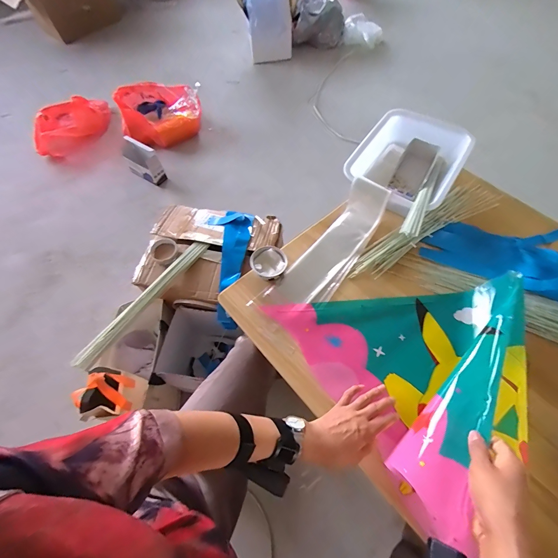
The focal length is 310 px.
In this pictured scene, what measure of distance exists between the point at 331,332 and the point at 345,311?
61 mm

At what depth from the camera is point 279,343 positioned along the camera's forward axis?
2.105 feet

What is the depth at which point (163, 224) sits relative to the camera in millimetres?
1074

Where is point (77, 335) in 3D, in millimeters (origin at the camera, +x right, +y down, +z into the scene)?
(-851, 239, 1290)

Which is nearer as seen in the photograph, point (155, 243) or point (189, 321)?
point (155, 243)

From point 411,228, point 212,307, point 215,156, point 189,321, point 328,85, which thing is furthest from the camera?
point 328,85

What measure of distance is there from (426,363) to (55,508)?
2.017ft

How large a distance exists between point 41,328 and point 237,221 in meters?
0.970

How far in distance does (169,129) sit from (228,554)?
1966mm

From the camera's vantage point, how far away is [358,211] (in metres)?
0.819

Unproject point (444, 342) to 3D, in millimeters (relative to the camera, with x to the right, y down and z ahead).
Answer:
(349, 133, 643)

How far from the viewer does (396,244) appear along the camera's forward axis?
747mm

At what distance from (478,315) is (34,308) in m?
1.627

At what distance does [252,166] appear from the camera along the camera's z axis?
171.2 cm

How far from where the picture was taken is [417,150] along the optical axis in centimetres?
89.0

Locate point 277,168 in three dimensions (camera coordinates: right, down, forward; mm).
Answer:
(-8, -621, 1723)

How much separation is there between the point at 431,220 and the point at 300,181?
106.2 cm

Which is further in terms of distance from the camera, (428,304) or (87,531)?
(428,304)

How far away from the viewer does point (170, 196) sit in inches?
67.52

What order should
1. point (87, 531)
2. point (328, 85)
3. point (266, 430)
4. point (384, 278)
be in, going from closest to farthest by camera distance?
point (87, 531) → point (266, 430) → point (384, 278) → point (328, 85)

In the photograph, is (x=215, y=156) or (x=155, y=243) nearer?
(x=155, y=243)

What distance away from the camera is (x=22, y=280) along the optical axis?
1.425 meters

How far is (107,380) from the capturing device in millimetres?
785
